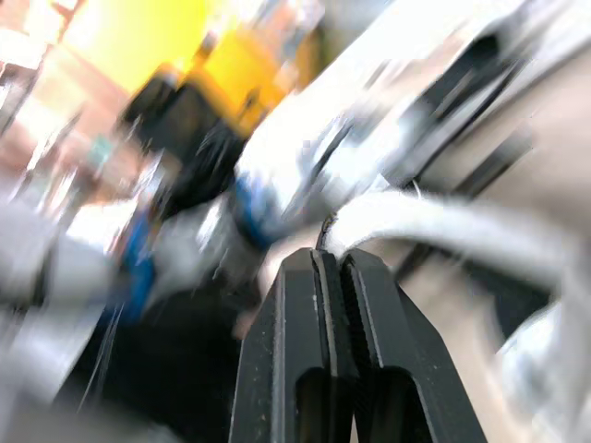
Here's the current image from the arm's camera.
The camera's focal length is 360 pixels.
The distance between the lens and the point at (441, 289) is twenty-two centimetres.
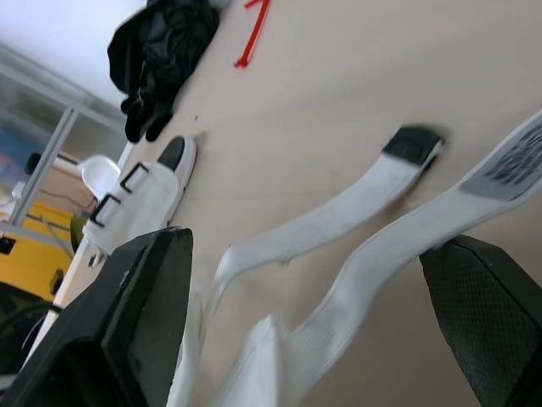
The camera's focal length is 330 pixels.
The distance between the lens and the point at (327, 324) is nine centimetres.
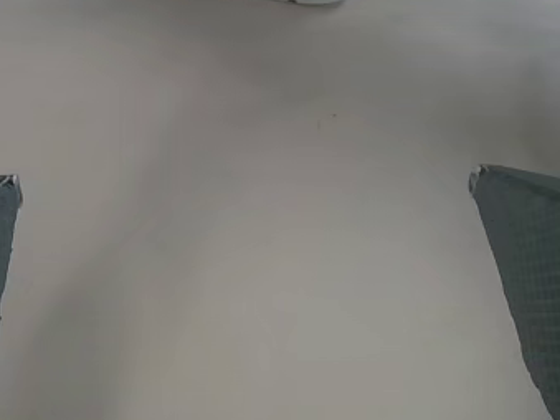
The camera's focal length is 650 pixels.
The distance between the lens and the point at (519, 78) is thirty-six centimetres.
